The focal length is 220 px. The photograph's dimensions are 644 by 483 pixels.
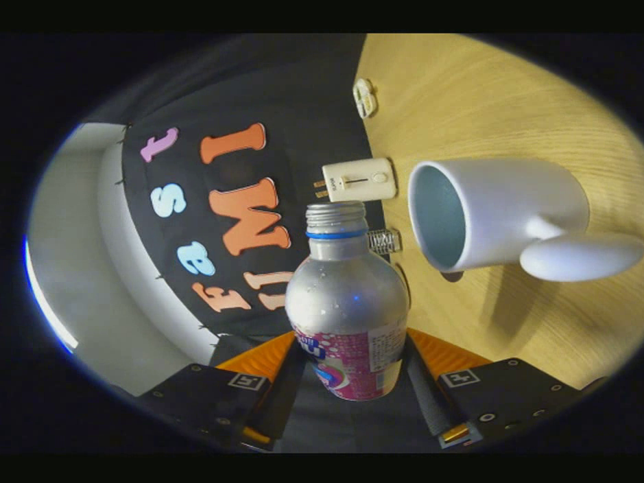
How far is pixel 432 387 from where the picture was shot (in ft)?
0.213

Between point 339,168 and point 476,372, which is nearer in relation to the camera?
point 476,372

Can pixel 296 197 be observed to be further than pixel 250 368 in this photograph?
Yes

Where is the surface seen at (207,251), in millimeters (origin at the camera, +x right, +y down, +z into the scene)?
(-608, 52, 1080)

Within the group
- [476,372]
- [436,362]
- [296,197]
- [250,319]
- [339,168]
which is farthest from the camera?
[250,319]

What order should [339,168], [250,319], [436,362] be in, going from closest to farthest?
[436,362]
[339,168]
[250,319]

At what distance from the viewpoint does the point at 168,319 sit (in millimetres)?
1698

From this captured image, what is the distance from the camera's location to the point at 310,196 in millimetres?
915

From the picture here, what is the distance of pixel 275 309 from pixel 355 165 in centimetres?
110.3

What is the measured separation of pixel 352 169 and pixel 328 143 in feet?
1.201

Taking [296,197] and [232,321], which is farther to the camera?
[232,321]

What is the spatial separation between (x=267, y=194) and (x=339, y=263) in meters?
0.883

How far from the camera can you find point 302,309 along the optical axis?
10.0cm

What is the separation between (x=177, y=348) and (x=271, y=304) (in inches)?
75.59

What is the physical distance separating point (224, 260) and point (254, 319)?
535 millimetres

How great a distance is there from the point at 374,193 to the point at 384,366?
487 mm

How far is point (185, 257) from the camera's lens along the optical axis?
3.631 feet

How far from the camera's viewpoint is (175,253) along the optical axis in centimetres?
109.4

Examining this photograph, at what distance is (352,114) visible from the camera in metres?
0.711

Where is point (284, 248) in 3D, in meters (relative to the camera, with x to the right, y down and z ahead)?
(-0.181, 0.038, 1.062)

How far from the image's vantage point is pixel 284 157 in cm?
82.4

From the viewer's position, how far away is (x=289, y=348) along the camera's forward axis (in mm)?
115

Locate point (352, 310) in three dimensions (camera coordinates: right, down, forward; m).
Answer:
(0.013, 0.034, 0.092)
